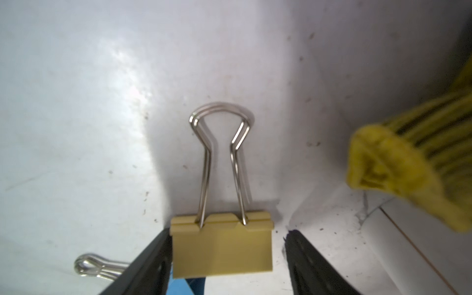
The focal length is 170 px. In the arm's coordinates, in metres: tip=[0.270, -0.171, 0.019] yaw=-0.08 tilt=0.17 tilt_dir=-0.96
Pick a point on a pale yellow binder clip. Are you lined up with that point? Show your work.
Pale yellow binder clip: at (220, 244)
Going straight down, the gripper lands at: (232, 238)
Gap right in the picture ~ -0.007 m
Gap up in the picture ~ 0.008 m (as if seen from straight overhead; perspective puts the point's pixel below the landing spot)
Picture right, in the arm's axes = (cos(yaw), sin(yaw)) = (cos(-0.08), sin(-0.08)) = (0.997, -0.080)
Picture up, in the arm's axes = (-sin(yaw), cos(yaw)) = (0.080, 0.997)
Move = gap right * picture right + gap up * picture up = -0.007 * (0.997, -0.080) + 0.008 * (0.080, 0.997) = (-0.006, 0.009) m
New position = tip + move = (0.270, -0.171) + (-0.006, 0.009) = (0.264, -0.162) m
Distance to move = sqrt((-0.006)**2 + 0.009**2) = 0.011 m
Lined up (within 0.02 m)? 0.011 < 0.02, so yes
